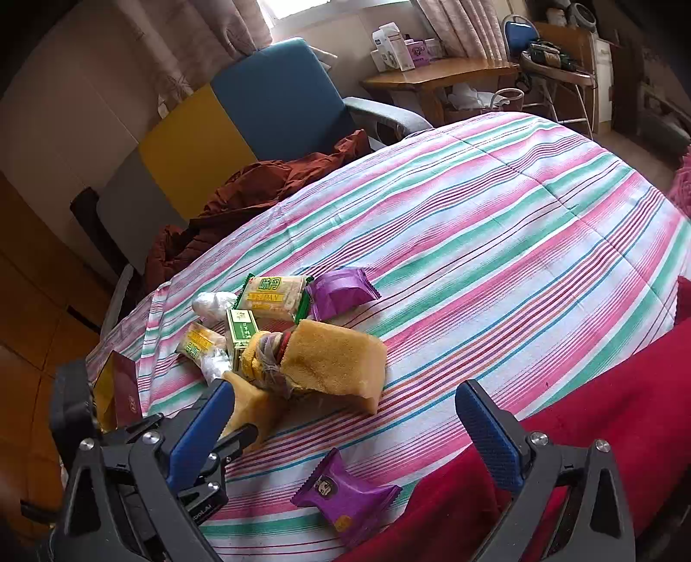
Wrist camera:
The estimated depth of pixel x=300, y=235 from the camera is 38.0 centimetres.
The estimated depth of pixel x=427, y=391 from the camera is 19.3 centimetres.
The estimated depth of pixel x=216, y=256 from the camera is 46.2 centimetres.
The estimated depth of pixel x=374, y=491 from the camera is 14.1 centimetres.
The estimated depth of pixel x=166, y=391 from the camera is 31.5 centimetres.
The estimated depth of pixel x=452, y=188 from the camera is 31.1 centimetres.
